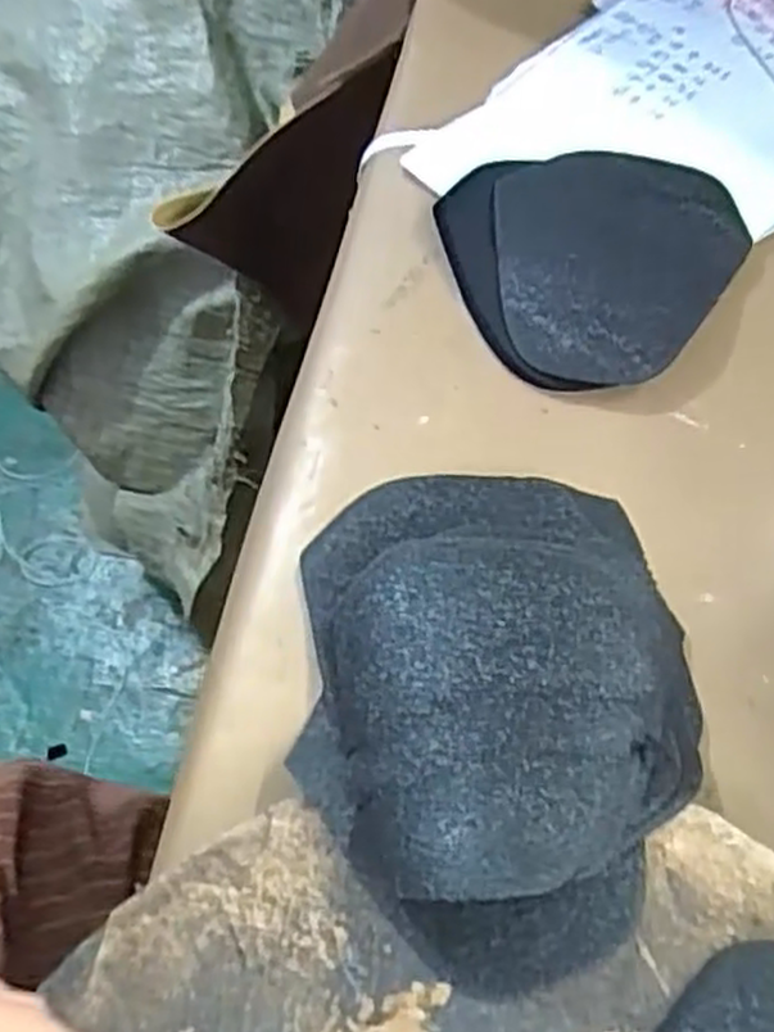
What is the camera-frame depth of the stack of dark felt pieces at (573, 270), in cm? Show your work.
Edges: (441, 243), (753, 243)
True span across the view ≈ 12.0 cm
Apparent span = 753 − 441 = 312 px
Focal length ≈ 950 px
Distance from the camera = focal length × true span ÷ apparent span = 950 × 12.0 ÷ 312 = 36.5 cm
